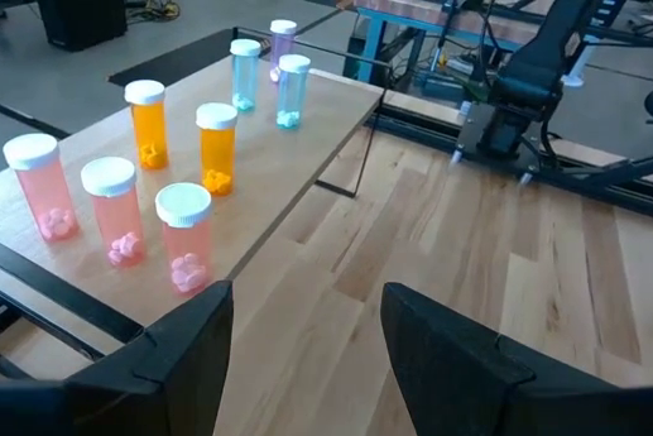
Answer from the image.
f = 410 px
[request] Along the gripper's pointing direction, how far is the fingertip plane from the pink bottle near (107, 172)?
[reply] 10.8 centimetres
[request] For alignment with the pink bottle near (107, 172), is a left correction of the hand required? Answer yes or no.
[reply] Yes
